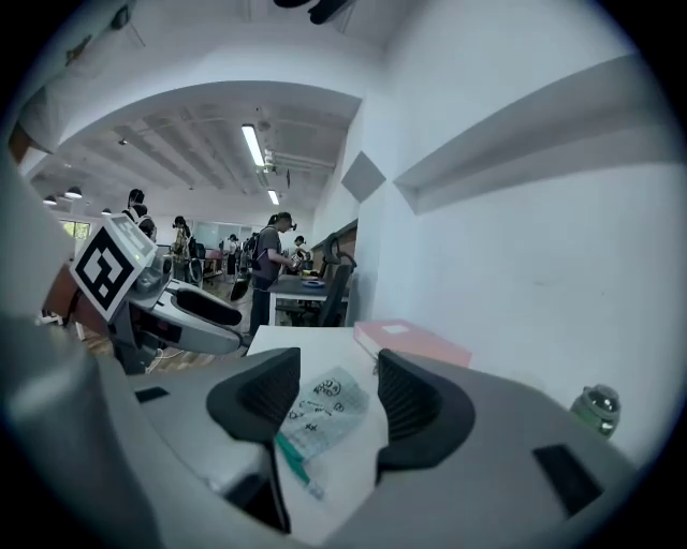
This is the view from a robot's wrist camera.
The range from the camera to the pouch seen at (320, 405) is 21.3 cm.
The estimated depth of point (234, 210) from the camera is 432.9 cm.
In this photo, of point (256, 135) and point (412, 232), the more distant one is point (256, 135).
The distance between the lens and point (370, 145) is 71.7 cm.
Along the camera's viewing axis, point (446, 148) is 43.3 cm out.
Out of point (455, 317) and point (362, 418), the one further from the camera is point (455, 317).
